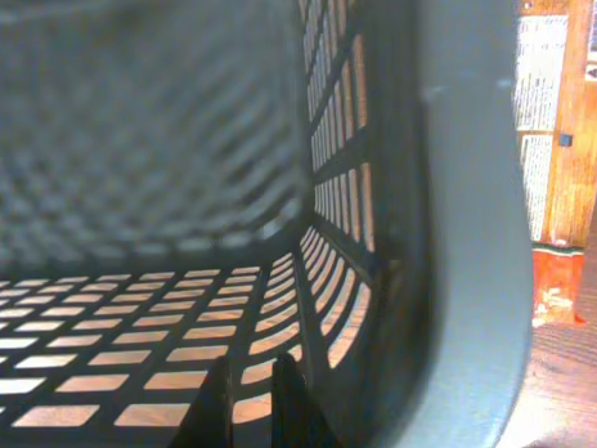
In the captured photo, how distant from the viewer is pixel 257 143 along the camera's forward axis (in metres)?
0.33

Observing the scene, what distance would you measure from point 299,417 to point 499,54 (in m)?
0.07

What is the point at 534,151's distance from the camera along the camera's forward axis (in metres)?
0.31

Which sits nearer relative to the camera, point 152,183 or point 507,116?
point 507,116

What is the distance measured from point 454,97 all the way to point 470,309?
0.04m

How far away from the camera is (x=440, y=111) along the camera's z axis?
0.282ft

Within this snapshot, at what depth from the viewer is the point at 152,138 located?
0.33 meters

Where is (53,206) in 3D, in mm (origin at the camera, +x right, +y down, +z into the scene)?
(-209, -15, 337)

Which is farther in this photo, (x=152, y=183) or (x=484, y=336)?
(x=152, y=183)

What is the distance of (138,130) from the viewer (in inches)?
13.02

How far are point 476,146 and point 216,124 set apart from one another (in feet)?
0.89

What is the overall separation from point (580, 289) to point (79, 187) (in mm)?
417

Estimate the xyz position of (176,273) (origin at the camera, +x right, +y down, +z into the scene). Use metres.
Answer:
(-0.100, 0.041, 0.336)

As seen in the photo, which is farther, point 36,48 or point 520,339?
point 36,48

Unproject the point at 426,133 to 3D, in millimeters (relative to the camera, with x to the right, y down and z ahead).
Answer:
(26, -19, 88)

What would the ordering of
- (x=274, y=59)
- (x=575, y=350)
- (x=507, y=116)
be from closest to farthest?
(x=507, y=116) < (x=274, y=59) < (x=575, y=350)

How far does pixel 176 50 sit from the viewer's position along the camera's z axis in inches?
12.75

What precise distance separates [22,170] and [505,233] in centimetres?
37.8

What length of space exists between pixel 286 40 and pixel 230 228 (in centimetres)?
15.1

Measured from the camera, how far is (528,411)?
35.9 centimetres

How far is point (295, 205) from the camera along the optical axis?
32.9 cm

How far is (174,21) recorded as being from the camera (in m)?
0.32

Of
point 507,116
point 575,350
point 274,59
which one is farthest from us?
point 575,350
